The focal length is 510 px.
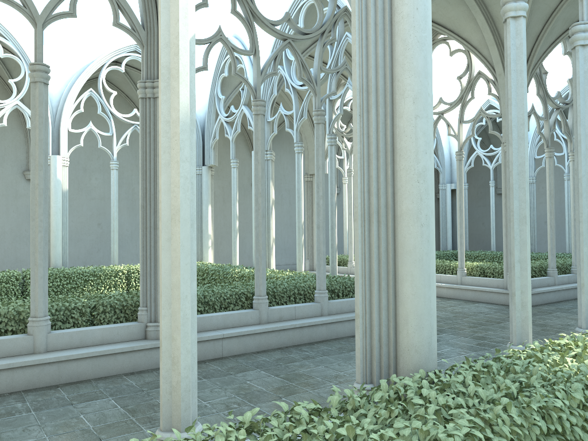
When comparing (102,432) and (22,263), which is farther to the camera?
(22,263)

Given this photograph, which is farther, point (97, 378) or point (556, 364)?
point (97, 378)

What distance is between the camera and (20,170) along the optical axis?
17697 millimetres

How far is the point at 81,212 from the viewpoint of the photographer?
18.8 meters

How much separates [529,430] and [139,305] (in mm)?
6103

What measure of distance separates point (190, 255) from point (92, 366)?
457 cm

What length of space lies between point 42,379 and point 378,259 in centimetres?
482

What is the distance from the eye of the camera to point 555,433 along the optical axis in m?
3.20

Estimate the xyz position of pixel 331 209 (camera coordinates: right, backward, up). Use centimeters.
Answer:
(84, -1149, 24)

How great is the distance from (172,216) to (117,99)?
61.0 feet

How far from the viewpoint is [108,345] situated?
22.4 feet

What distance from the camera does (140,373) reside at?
22.2ft

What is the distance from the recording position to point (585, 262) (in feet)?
17.7

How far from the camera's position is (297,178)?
12552 mm

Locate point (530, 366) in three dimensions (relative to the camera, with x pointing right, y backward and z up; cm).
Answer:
(167, -360, -103)

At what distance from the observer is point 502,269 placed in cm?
1357

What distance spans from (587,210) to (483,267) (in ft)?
29.8

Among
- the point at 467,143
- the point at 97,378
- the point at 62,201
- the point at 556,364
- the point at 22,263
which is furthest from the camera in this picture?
the point at 467,143

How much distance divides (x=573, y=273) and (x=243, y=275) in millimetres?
9353

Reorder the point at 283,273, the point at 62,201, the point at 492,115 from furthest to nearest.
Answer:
1. the point at 62,201
2. the point at 492,115
3. the point at 283,273

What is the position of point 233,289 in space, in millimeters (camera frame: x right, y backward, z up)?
(-1024, -8611, -1170)

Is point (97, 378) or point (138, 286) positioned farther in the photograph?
point (138, 286)

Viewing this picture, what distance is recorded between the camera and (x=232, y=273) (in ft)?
43.0
